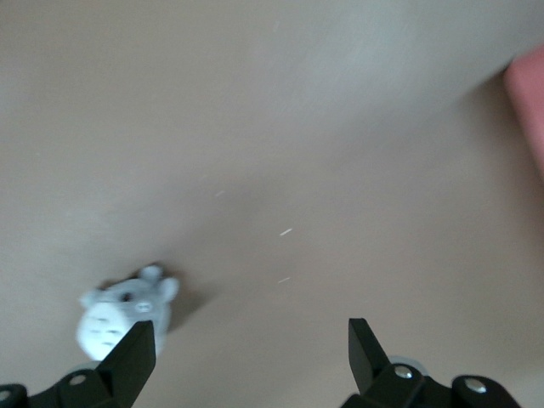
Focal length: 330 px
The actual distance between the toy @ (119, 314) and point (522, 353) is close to 47.8 cm.
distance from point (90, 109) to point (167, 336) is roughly 27.2 cm
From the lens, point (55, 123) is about 34.5 cm away.
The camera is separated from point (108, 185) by 35.9 cm.
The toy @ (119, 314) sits 34.2 cm from the camera.
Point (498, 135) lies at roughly 34.8 cm from the camera.
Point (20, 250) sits 37.3 cm from the camera.
